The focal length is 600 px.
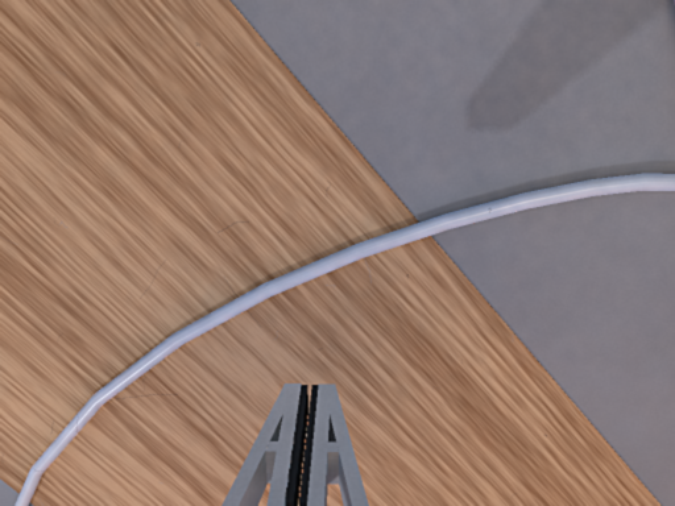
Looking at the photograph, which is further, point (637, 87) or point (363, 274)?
point (363, 274)

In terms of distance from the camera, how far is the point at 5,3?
182 millimetres

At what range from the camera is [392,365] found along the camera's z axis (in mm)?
220

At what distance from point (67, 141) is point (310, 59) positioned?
85 millimetres

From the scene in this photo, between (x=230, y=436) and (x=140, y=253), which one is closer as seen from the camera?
(x=140, y=253)

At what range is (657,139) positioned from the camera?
182 mm

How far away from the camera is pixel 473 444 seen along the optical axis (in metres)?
0.23

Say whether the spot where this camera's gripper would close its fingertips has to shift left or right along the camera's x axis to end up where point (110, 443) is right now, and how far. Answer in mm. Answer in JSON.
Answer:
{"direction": "left", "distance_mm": 87}

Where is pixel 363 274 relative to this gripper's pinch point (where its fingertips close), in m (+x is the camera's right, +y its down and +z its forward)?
(0.016, -0.028, 0.061)

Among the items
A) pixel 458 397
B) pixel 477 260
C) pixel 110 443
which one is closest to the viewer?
pixel 477 260

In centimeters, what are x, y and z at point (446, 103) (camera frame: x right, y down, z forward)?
(3.3, -4.6, 18.3)

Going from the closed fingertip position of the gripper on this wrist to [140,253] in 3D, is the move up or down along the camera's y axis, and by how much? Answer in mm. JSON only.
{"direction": "up", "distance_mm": 35}

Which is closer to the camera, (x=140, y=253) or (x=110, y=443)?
(x=140, y=253)

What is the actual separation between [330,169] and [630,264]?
10.4 cm

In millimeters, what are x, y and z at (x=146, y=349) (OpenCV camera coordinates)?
(-72, 37, 226)

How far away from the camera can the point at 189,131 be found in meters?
0.19

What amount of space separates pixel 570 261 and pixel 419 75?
7.9cm

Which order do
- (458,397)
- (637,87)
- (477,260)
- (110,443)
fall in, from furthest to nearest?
1. (110,443)
2. (458,397)
3. (477,260)
4. (637,87)

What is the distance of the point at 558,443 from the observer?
227mm

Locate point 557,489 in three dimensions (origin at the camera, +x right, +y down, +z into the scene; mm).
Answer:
(87, 93, 236)

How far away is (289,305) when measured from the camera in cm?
21.4

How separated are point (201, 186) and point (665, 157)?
0.15m

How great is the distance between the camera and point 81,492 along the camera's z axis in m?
0.26

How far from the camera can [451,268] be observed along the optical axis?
203 mm

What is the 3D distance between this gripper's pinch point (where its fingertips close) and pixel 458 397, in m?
0.09

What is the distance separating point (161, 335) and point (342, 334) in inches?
2.67

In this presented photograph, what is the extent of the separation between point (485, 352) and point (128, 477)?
0.16 meters
